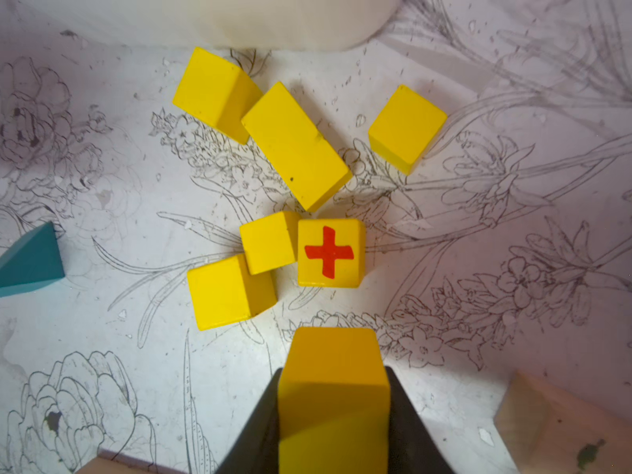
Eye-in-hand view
<question>Roughly how far is pixel (266, 339) from the tabletop at pixel (535, 287) in the actual scene in m? Number only.</question>
<answer>0.143</answer>
<question>Estimate the distance between the camera and the tabletop at pixel (535, 287). (in m) Number only.</question>
<answer>0.123</answer>
<question>What's the distance from my viewpoint to pixel (37, 83) in m? Number only.</question>
<answer>0.209</answer>
<question>When you look at this photo, can you tell me which of the two, pixel (344, 304) or pixel (105, 141), is positioned farther away from the camera that took it?</question>
<answer>pixel (105, 141)</answer>
<question>depth of pixel (440, 255)
(in m) Number only.</question>
<answer>0.134</answer>
<question>From the camera, how far is pixel (358, 18) in m? Number only.</question>
<answer>0.117</answer>
<question>camera to pixel (266, 339) distance pls
(in m) Number only.</question>
<answer>0.161</answer>
<question>Report the depth value at pixel (54, 195). (in m) Number only.</question>
<answer>0.205</answer>
